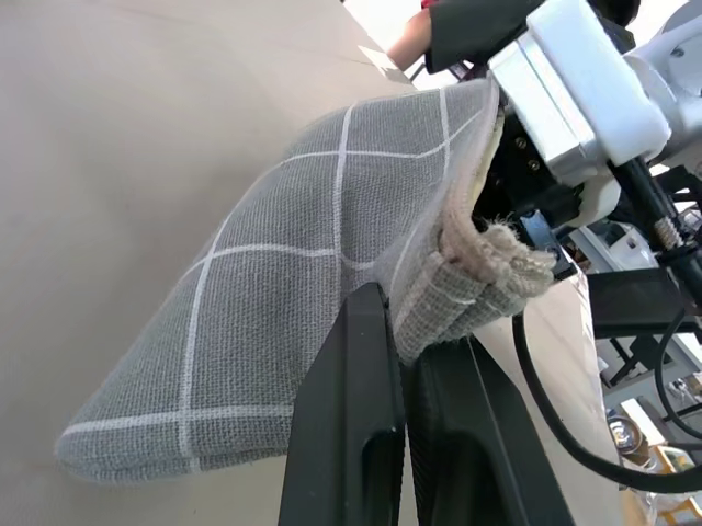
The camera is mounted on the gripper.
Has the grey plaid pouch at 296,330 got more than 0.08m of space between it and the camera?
yes
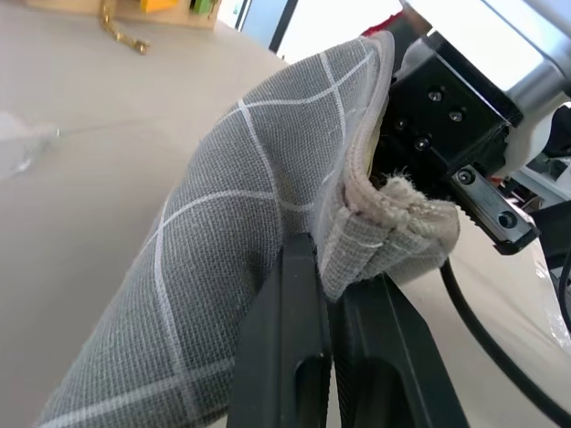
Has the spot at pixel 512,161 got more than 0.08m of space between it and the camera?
yes
